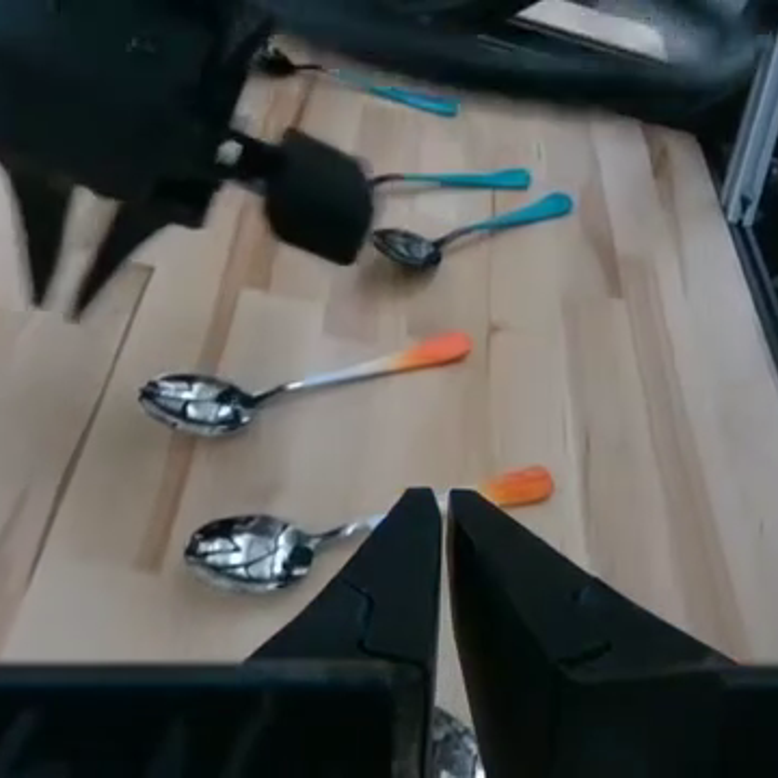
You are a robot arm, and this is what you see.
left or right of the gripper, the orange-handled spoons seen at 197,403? left
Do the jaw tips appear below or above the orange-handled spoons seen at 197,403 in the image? below
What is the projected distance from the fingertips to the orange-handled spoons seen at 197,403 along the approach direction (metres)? about 0.175 m
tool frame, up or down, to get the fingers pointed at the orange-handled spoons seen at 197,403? down
